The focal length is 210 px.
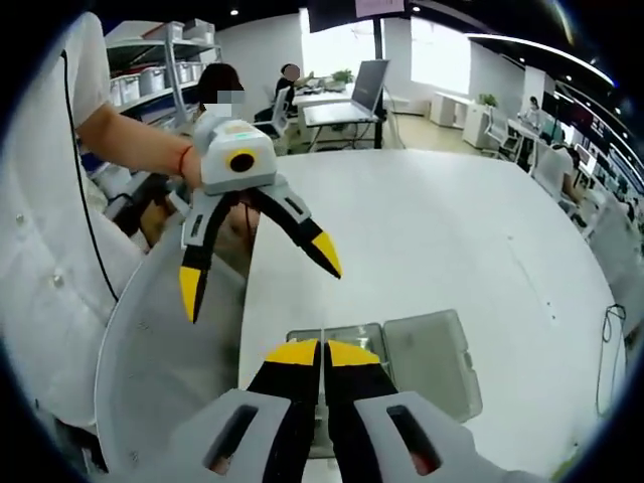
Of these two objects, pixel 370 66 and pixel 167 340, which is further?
pixel 370 66

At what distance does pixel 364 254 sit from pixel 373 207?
5.47 inches

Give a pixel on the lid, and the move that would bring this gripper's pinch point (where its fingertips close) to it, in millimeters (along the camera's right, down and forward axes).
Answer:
(433, 362), offset (134, 84, 86)

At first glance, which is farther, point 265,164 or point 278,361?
point 265,164

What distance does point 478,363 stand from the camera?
21.3cm

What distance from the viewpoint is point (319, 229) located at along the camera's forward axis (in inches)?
8.56

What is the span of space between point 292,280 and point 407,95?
505.3cm

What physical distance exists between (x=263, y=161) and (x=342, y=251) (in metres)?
0.239

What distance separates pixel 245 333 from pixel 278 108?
223.8cm

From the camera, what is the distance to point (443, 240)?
382 millimetres

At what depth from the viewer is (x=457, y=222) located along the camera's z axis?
41.5cm

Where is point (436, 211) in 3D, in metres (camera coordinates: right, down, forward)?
(0.266, -0.080, 0.444)

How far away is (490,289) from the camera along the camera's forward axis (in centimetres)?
29.3

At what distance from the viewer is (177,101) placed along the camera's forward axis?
1.250 metres

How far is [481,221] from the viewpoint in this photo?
0.414m

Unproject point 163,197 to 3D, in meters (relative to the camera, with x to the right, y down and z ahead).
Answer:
(-1.336, -0.406, 1.389)

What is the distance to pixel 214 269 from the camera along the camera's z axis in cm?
29.8
